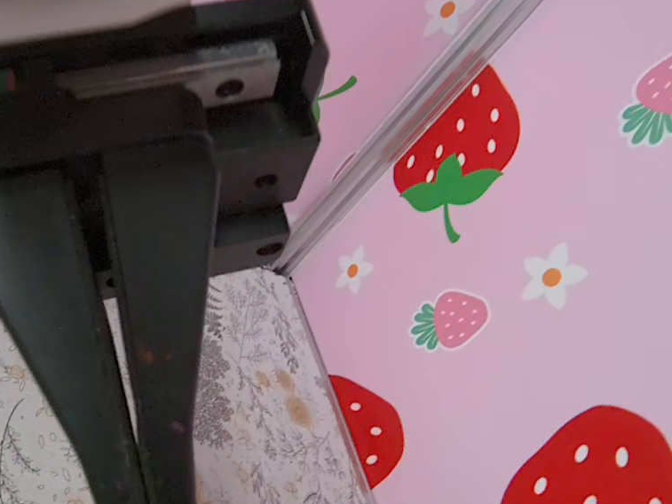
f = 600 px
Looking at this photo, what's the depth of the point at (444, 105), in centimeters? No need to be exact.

85 centimeters

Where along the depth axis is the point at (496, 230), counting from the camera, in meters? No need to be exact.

0.74 meters

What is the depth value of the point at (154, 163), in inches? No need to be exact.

4 inches

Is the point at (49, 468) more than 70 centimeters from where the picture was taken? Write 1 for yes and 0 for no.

0

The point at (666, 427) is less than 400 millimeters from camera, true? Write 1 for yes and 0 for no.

0

